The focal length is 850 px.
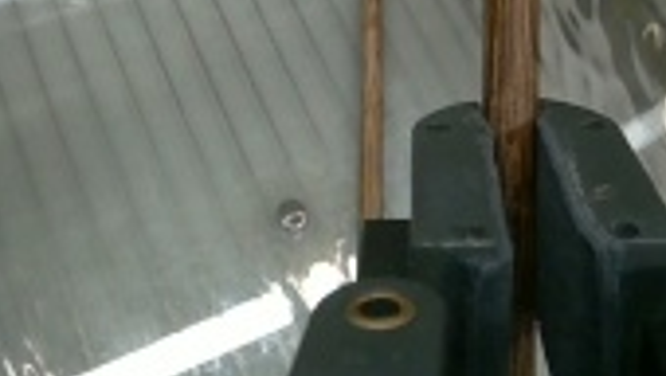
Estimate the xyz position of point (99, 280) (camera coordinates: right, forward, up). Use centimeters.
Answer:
(-5.6, 21.9, -2.2)

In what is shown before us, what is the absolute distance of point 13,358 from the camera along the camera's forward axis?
212 millimetres

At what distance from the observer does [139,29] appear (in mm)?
244

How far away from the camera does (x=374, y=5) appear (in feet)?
0.81

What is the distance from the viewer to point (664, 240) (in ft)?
0.23

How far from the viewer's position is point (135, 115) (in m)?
0.23

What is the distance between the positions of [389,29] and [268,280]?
0.269ft

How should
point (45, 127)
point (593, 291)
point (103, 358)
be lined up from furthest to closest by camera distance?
point (45, 127), point (103, 358), point (593, 291)

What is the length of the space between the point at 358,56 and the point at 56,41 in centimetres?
8.3

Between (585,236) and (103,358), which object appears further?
(103,358)

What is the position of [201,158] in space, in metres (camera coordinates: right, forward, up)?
(-0.034, 0.231, 0.008)

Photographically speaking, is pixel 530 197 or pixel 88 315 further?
pixel 88 315

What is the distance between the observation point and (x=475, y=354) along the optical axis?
75mm

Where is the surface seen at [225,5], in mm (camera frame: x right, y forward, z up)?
(-31, 248, 53)

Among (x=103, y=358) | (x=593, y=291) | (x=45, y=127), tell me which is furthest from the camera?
(x=45, y=127)

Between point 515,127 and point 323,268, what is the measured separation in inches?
5.42

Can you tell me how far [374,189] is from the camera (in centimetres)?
22.7

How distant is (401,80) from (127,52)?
76 mm

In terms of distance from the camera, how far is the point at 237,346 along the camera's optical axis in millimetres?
213

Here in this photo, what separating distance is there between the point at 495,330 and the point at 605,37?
133 millimetres

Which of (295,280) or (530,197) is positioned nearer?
(530,197)

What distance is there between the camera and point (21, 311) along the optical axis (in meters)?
0.21

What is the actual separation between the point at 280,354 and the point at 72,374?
48 mm
